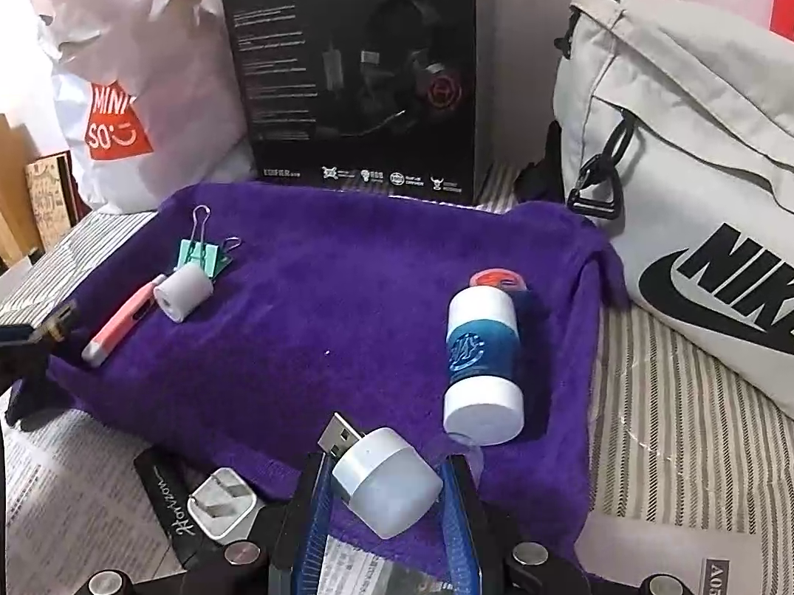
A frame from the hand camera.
- In the photo, is the bottle right or left of the Nike pouch?
(A) right
(B) left
- B
- in the picture, is the white USB night light down or up relative to the bottle?
(A) up
(B) down
- B
- Across the image, toward the white plug charger, which way does the bottle need to go? Left or right?
(A) right
(B) left
- B
